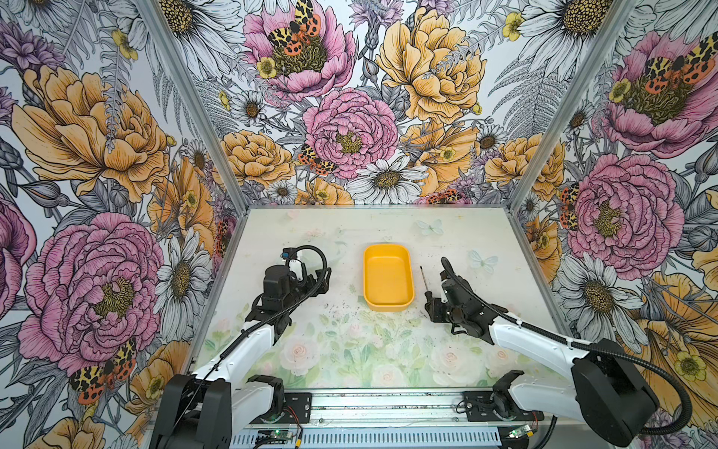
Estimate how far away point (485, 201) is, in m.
1.278
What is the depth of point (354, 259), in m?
1.077
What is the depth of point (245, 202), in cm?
125.8
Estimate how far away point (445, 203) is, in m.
1.287
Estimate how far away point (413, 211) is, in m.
1.255
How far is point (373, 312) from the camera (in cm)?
93.3
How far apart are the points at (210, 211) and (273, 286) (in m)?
0.556
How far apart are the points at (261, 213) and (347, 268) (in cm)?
49.0
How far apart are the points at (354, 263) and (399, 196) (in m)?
0.382
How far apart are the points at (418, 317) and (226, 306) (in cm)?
63.5
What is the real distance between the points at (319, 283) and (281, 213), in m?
0.676
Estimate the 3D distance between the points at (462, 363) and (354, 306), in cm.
36.7
